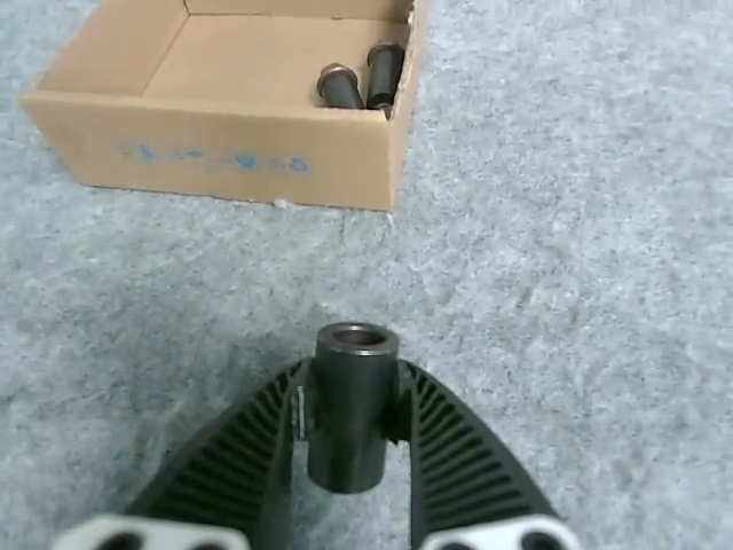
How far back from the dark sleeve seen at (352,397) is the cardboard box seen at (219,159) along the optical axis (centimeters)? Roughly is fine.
10

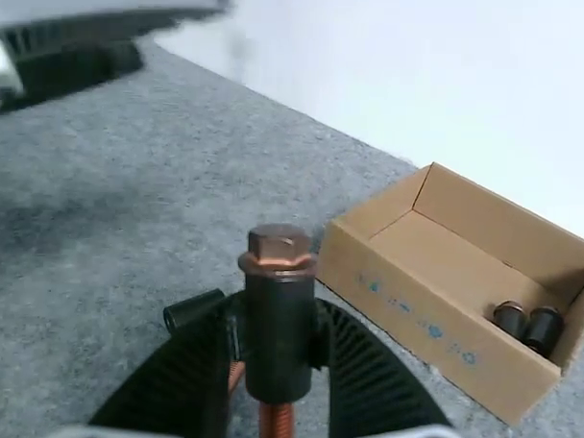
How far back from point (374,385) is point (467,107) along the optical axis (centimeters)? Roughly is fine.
34

